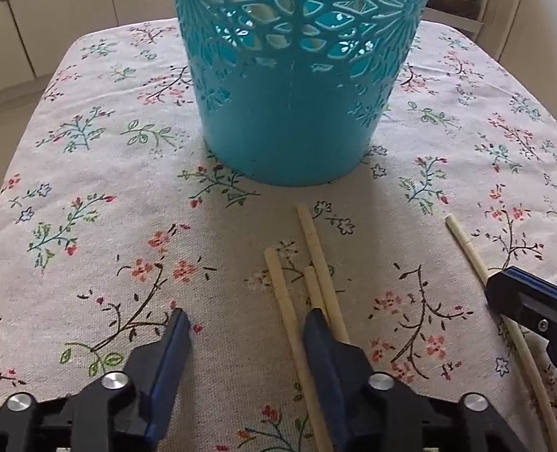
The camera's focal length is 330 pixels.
Operator: Estimate depth: the surface at (228, 240).
1: 15.0cm 2: 8.3cm 3: 27.1cm
Robot: 1
Operator: Which has the larger depth value, the teal perforated basket @ (295, 35) or the floral tablecloth @ (96, 218)?
1: the floral tablecloth 2: the teal perforated basket
Robot: 1
Operator: The single chopstick @ (470, 251) is how far from the camera?
1: 27.7cm 2: 8.5cm 3: 15.4cm
Robot: 3
Operator: Of the surface at (11, 199) and the surface at (41, 268), which lies nearer to the camera?
1: the surface at (41, 268) 2: the surface at (11, 199)
Robot: 1
Operator: For this image, is the surface at (139, 271) less than 7.8cm away from the camera?
1: Yes 2: No
Robot: 2
Operator: what depth is the surface at (304, 55) at
1: 4.2cm 2: 6.6cm 3: 10.5cm
Robot: 3
Operator: The surface at (394, 123) is how far from the camera?
1: 30.6cm 2: 63.0cm 3: 21.4cm 4: 43.9cm
Robot: 3
